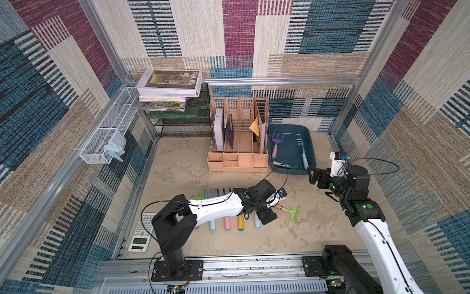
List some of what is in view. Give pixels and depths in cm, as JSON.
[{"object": "pink plastic desk organizer", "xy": [247, 157], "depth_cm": 102.5}, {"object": "dark thin book", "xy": [229, 127], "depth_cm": 112.7}, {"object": "white book in organizer", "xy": [218, 125], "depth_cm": 98.8}]
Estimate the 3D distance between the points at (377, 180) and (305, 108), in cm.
53.7
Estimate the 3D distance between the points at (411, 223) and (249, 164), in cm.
71.9
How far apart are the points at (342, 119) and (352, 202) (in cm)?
78.4
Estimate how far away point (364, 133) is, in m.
0.97
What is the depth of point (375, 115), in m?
0.89
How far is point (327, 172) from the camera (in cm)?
67.0
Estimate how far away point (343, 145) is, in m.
1.17
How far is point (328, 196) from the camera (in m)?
0.66
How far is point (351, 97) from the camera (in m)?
1.04
